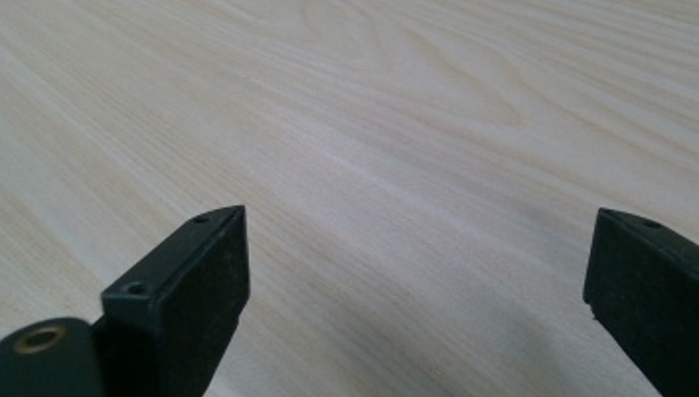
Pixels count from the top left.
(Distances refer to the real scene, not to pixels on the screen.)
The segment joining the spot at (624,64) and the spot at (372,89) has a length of 99 mm.
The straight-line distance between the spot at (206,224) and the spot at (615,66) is 161 mm.
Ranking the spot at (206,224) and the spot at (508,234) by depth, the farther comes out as the spot at (508,234).
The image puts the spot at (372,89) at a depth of 171 mm.
